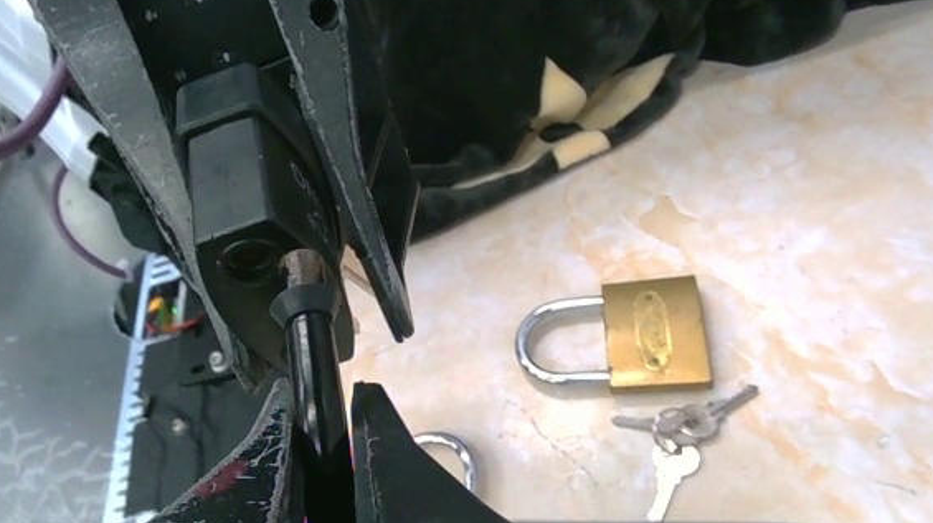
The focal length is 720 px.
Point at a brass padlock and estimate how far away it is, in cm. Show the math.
Pixel: (651, 309)
Edge pixels: (517, 350), (705, 331)
Span in pixels = sqrt((705 - 517)^2 + (350 - 331)^2) = 189 px
Actual span: about 9.9 cm
Depth = focal length * actual span / span in pixels = 720 * 9.9 / 189 = 37.7 cm
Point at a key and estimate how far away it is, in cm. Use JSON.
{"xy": [674, 464], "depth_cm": 35.1}
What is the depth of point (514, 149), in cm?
48.4
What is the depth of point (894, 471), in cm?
31.7
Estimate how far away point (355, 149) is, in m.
0.171
